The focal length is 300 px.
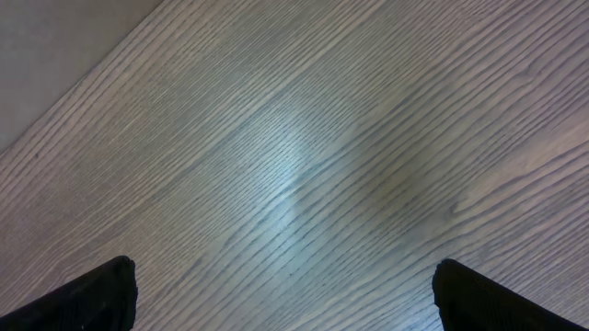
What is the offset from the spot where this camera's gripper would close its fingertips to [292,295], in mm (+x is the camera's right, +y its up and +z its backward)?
(0, -106, -223)

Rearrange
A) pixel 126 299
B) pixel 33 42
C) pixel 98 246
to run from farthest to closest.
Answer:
pixel 98 246 > pixel 33 42 > pixel 126 299

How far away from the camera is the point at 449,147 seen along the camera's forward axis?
0.973ft

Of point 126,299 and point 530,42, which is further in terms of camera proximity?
point 530,42

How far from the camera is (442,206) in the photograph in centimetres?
29.8

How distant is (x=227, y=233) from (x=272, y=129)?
0.124 m

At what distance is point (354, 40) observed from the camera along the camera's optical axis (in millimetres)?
309

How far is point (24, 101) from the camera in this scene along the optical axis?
1.070 ft

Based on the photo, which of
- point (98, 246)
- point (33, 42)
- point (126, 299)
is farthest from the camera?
point (98, 246)

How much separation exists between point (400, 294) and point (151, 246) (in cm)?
27.7

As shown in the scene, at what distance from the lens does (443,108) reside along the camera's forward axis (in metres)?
0.297

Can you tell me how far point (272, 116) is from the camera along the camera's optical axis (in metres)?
0.321

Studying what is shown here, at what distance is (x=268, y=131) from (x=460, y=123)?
195 millimetres

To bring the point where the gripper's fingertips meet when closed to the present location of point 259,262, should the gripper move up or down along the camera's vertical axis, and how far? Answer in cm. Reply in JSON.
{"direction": "down", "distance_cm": 7.2}

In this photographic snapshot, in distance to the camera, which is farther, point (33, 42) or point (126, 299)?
point (33, 42)

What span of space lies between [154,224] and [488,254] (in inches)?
13.97

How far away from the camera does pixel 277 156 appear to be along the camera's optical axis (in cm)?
32.0

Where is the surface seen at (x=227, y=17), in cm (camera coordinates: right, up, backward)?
(-7.1, 16.2, -32.7)

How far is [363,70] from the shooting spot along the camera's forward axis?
12.12 inches

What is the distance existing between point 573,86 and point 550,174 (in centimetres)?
8.5

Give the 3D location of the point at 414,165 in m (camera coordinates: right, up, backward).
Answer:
(0.124, -0.001, -0.301)

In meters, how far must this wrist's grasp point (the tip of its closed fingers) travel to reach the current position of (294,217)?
0.224

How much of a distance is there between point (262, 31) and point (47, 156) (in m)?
0.300

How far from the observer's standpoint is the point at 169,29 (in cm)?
33.6

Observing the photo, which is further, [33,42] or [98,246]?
[98,246]

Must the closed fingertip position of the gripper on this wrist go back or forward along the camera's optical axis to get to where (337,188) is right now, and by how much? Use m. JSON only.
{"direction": "forward", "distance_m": 0.217}

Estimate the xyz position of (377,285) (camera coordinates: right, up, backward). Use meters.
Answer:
(0.088, -0.125, -0.307)
